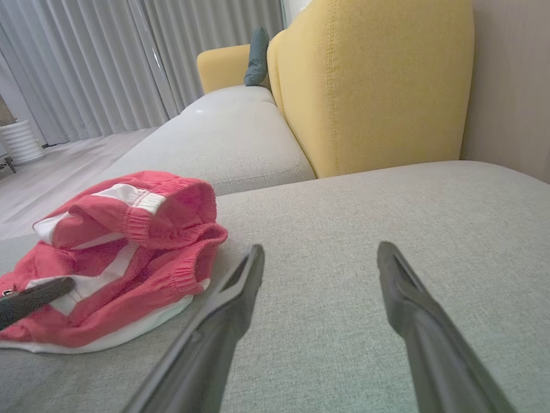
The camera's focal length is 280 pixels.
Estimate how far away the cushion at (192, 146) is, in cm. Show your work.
True span ~ 49.9 cm
Edges: (118, 159), (289, 130)
Span in pixels = sqrt((289 - 118)**2 + (159 - 130)**2) = 173 px
Depth = focal length * true span / span in pixels = 280 * 49.9 / 173 = 80.8 cm
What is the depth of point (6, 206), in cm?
166.9
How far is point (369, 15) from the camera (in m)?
0.456
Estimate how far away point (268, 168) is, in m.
0.635
